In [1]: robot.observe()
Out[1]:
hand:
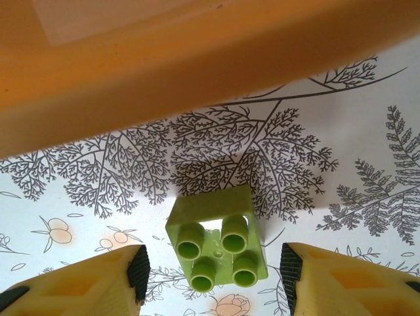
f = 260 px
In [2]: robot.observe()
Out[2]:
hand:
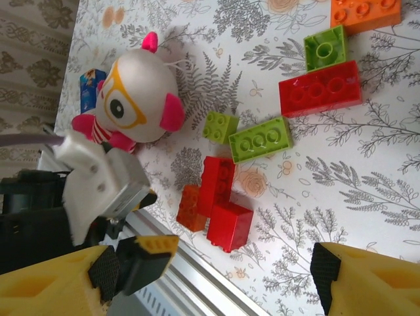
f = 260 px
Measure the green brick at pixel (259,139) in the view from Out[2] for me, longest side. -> I'd say 7 cm.
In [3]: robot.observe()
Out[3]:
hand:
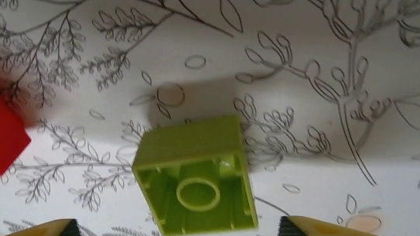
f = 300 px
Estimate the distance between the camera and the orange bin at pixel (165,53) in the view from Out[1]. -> It's roughly 8 cm from the lens.
